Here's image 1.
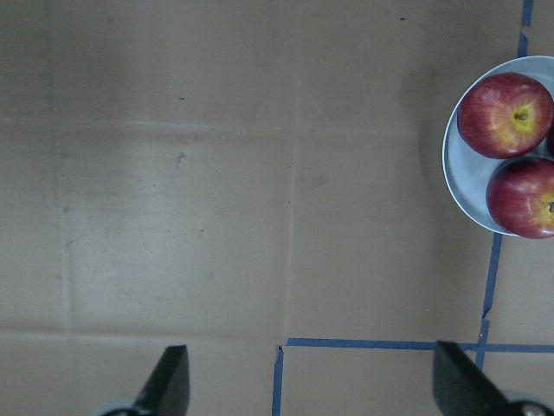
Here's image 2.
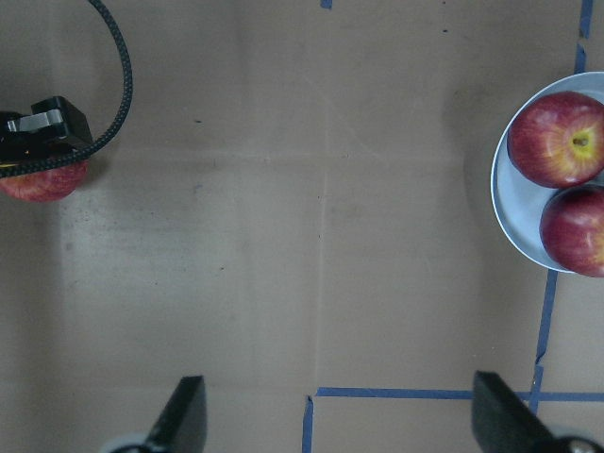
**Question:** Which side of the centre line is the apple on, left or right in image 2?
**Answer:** right

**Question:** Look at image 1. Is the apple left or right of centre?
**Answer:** right

